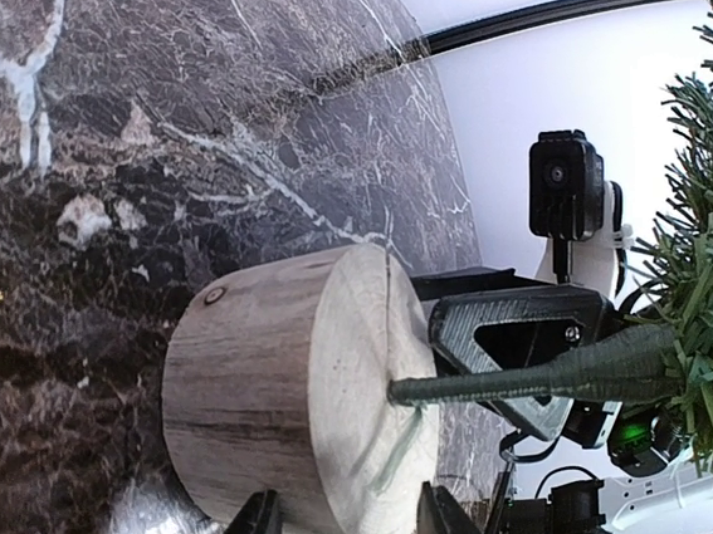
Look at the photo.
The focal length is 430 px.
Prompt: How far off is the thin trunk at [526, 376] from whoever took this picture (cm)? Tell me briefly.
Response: That's 11.0 cm.

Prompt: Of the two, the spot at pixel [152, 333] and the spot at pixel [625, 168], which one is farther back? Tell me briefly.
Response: That's the spot at pixel [625, 168].

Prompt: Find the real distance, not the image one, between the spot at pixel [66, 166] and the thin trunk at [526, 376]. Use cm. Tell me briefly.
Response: About 13.5 cm, straight-line.

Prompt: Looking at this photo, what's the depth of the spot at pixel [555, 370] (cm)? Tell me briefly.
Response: Approximately 10.6 cm.

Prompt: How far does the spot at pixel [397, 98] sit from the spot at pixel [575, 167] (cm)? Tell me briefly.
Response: About 24.0 cm apart.

